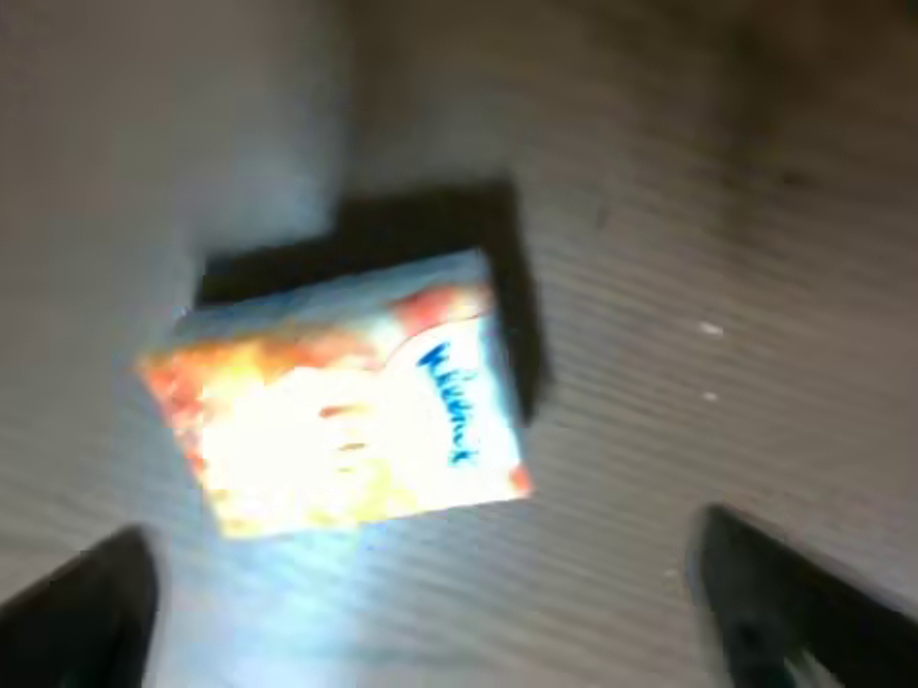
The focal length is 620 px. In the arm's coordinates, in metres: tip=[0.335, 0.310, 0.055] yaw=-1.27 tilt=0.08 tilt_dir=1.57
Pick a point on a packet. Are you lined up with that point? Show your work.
Packet: at (333, 390)
Going straight down, the gripper lands at: (425, 438)
Offset right in the image ≈ -0.019 m
Offset up in the image ≈ 0.010 m
Image right, in the arm's axes = (cos(yaw), sin(yaw)) = (cos(-1.27), sin(-1.27)) = (0.296, -0.955)
Image up, in the arm's axes = (-sin(yaw), cos(yaw)) = (0.955, 0.296)
Move = offset right * image right + offset up * image up = -0.019 * (0.296, -0.955) + 0.010 * (0.955, 0.296) = (0.004, 0.021) m
Goal = tip + move = (0.335, 0.310) + (0.004, 0.021) = (0.339, 0.331) m
Length of the move = sqrt(0.004^2 + 0.021^2) = 0.021 m
Lined up (within 0.02 m)? 0.021 >= 0.02, so no
